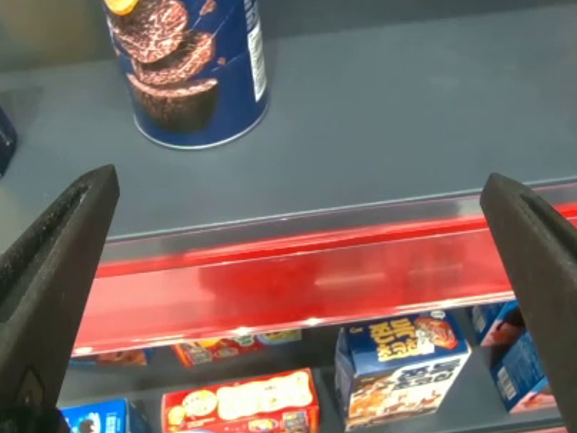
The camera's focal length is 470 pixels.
Distance from camera to point (132, 156): does it exceed 0.1 meters? -> yep
Can you measure point (557, 80) to point (132, 156)? Round it. -> 0.21 meters
Which is nearer to the camera, would you say: point (137, 160) or point (500, 37)? -> point (137, 160)
Compute the depth of point (207, 397) in camera coordinates. Round it. -> 0.45 meters
